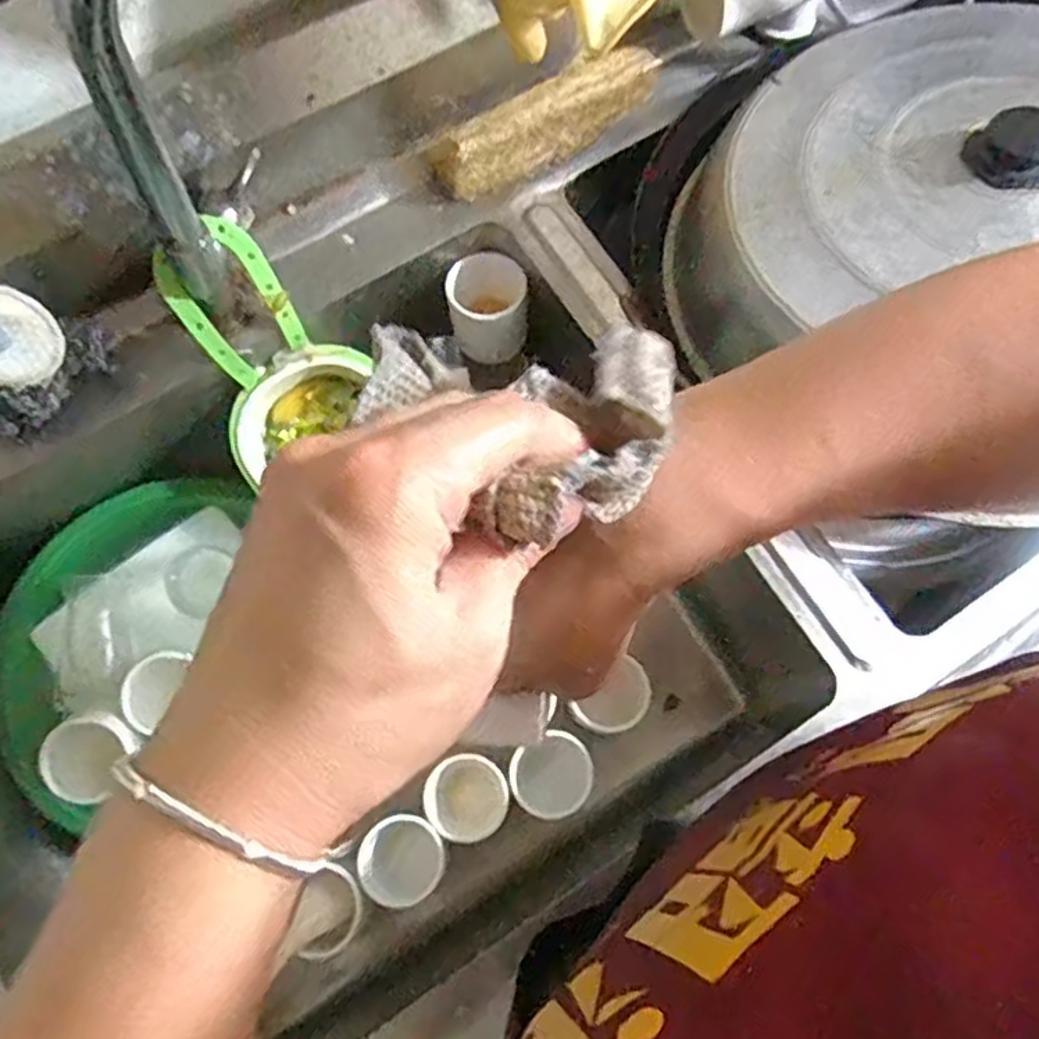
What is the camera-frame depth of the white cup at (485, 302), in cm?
62.0
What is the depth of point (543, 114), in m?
0.565
